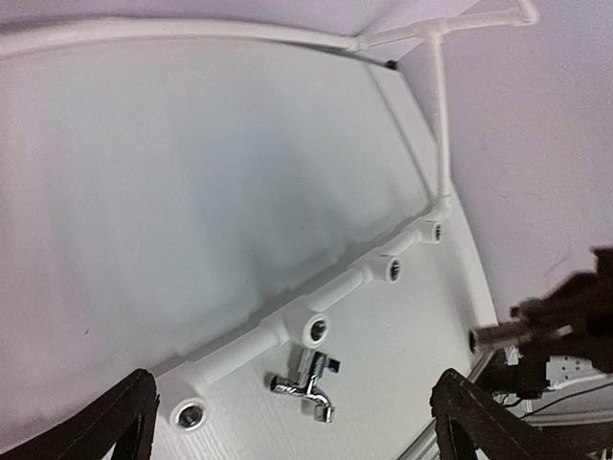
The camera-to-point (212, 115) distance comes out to 39.1 cm.
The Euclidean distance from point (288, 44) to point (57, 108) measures 40.8 cm.
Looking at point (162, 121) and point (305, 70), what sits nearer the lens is point (162, 121).
